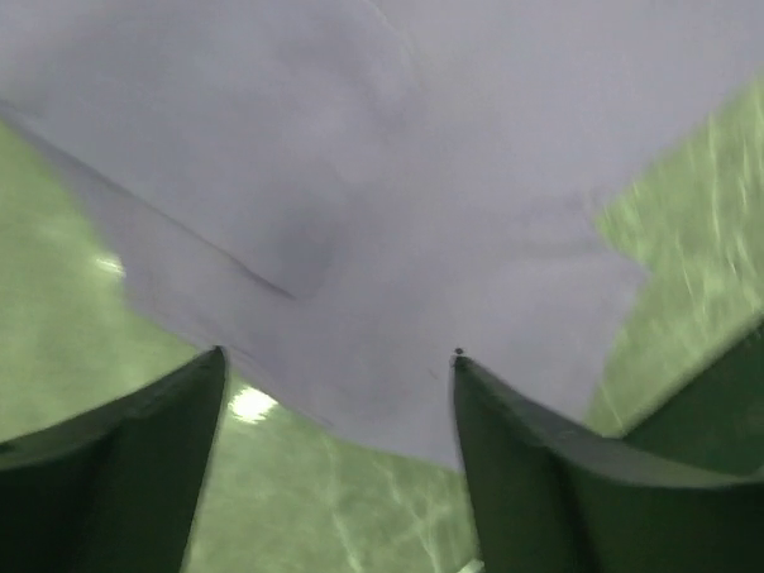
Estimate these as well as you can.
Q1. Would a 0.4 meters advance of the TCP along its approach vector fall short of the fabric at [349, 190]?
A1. no

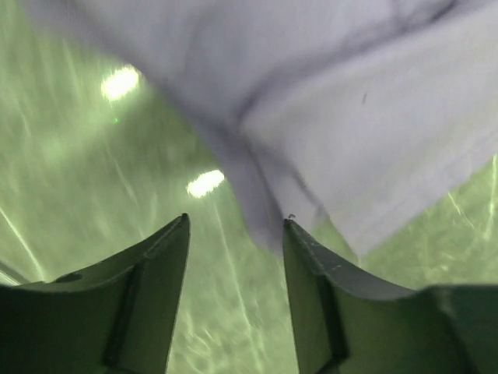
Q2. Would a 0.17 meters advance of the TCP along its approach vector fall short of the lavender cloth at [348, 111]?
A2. no

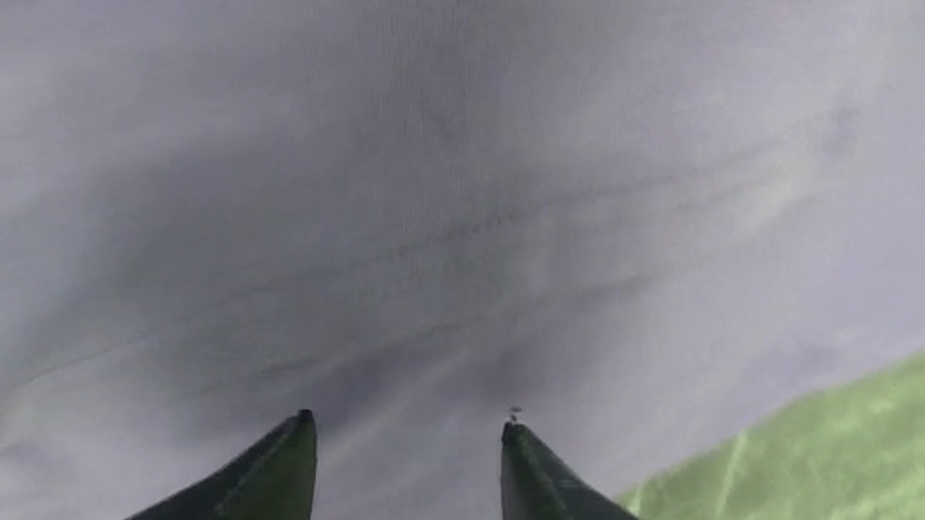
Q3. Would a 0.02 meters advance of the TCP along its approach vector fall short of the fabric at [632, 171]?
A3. yes

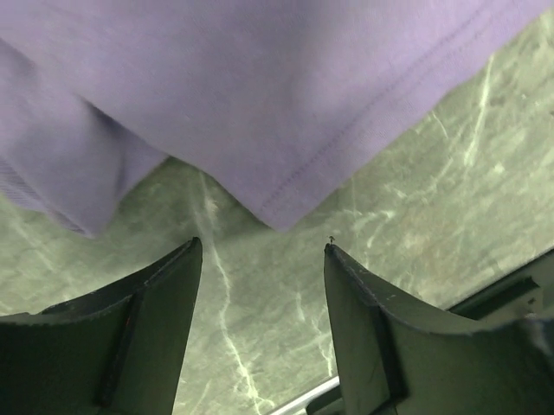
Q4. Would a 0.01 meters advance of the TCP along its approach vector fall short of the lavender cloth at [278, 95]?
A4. yes

